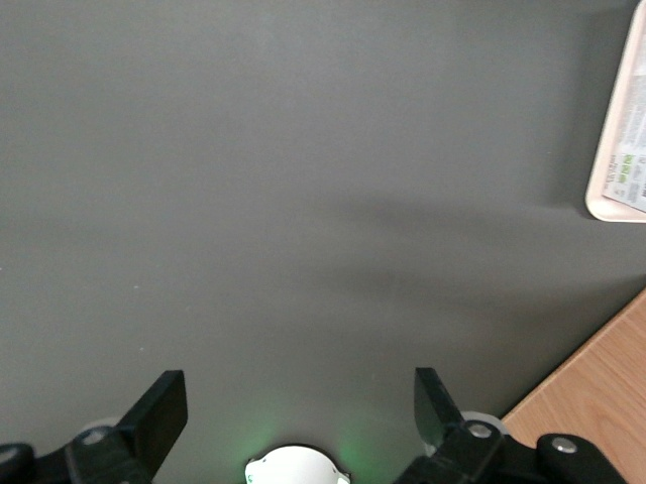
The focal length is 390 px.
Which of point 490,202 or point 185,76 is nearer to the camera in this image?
point 185,76

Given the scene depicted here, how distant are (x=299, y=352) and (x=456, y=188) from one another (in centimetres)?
33.8

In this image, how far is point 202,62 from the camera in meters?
0.47

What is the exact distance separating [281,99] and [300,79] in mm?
33

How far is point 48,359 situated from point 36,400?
3.96 inches

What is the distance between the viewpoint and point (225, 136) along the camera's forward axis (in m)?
0.50

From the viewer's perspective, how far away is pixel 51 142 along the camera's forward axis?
51.7 centimetres

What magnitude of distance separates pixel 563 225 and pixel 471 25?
27.9 cm

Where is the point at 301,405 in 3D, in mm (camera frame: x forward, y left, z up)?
(652, 41, -265)

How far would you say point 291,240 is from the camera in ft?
1.80

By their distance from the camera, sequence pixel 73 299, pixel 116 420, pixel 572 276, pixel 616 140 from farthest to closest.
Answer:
pixel 116 420, pixel 73 299, pixel 572 276, pixel 616 140

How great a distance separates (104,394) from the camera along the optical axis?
67.0 centimetres

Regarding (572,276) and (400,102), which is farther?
(572,276)

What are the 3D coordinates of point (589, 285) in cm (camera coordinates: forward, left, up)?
(54.4, -36.9, -5.4)

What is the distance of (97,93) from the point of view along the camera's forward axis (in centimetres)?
49.2

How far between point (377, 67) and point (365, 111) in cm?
5.1

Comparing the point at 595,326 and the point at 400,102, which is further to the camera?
the point at 595,326

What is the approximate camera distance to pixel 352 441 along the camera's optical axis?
26.46 inches

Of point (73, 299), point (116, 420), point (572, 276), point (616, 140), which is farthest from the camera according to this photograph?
point (116, 420)

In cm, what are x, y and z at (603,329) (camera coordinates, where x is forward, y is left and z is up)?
(55.7, -39.7, -11.8)

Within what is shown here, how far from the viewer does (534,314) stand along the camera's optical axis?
564mm

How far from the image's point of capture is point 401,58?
0.46 meters

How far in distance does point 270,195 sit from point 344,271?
150 millimetres
